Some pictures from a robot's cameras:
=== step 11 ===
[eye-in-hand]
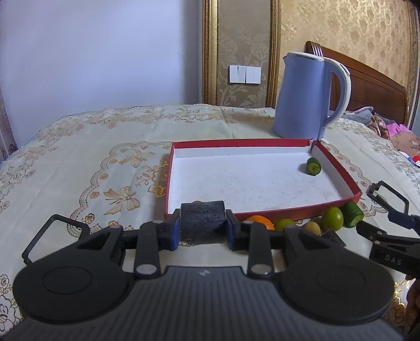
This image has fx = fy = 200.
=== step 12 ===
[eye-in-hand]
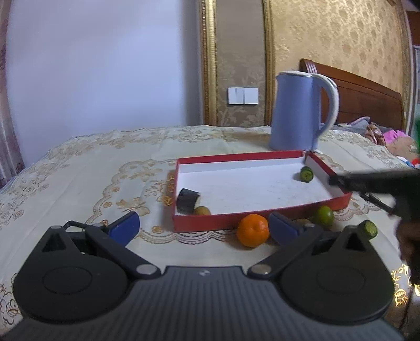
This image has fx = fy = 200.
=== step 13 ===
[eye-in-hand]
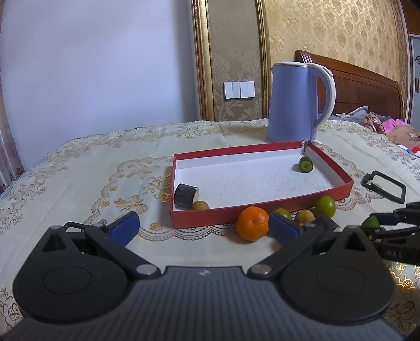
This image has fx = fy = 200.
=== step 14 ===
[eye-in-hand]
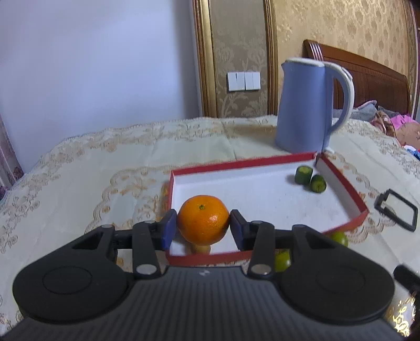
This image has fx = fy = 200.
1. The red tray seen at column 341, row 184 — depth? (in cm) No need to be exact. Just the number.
30
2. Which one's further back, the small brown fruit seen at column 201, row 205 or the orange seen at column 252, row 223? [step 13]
small brown fruit
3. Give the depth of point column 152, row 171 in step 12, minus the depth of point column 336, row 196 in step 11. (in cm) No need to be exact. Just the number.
15
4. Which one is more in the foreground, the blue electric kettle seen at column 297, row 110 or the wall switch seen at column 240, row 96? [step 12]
blue electric kettle
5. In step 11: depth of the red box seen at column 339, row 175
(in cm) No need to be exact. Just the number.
31
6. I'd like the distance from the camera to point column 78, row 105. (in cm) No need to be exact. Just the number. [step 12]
89
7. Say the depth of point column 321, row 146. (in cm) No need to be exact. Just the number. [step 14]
43
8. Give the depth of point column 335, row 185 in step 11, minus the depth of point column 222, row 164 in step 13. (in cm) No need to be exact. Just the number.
-11
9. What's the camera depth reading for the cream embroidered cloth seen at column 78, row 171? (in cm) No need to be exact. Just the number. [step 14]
46
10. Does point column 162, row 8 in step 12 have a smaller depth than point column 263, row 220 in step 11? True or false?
false
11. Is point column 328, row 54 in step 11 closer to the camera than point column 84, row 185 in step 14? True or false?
false
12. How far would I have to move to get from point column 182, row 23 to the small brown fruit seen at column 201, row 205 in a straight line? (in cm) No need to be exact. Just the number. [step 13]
99
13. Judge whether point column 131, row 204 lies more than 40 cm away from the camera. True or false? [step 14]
false
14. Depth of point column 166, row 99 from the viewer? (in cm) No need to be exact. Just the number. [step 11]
97
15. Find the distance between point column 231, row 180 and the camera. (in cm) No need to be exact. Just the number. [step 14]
37
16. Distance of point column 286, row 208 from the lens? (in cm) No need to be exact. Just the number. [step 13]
27
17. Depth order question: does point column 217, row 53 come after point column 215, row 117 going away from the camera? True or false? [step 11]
true
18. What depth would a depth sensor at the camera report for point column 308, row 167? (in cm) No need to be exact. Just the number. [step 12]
38
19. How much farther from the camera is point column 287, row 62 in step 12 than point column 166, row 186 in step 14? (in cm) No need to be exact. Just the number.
61
